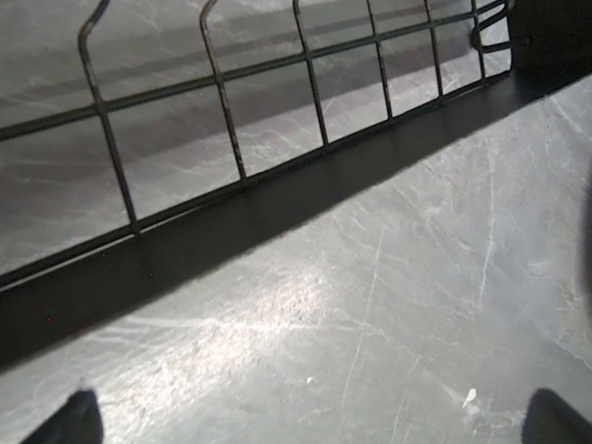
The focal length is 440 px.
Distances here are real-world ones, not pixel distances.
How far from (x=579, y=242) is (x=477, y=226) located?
0.137 m

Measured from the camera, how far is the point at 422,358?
246 millimetres

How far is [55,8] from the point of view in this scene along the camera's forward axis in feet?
0.422

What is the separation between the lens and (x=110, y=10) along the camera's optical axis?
0.136 m

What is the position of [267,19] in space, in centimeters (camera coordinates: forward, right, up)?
(16.4, -1.1, 7.5)

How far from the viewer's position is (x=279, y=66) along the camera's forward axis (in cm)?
17.0

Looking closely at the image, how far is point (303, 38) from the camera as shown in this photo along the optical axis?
0.570 feet

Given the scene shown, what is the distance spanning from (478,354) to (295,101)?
0.194 m

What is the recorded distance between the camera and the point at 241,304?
0.179 metres

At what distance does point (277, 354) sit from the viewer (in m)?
0.192

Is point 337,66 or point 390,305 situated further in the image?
point 390,305

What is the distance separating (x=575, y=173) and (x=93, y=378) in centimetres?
33.8

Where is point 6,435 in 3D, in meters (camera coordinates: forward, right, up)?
(0.142, -0.085, -0.058)

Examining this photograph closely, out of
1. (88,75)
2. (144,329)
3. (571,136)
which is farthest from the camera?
(571,136)

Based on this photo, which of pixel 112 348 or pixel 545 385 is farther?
pixel 545 385

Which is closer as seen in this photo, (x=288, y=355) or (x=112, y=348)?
(x=112, y=348)

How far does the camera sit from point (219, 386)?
179mm

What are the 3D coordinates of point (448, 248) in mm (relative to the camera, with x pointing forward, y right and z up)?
(247, 87, -13)

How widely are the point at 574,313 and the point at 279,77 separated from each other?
0.307 m

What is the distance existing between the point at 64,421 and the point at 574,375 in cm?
38.3

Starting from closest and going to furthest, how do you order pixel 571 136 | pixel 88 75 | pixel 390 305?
pixel 88 75, pixel 390 305, pixel 571 136

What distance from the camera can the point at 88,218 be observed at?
0.144 meters

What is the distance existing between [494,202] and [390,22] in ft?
0.427
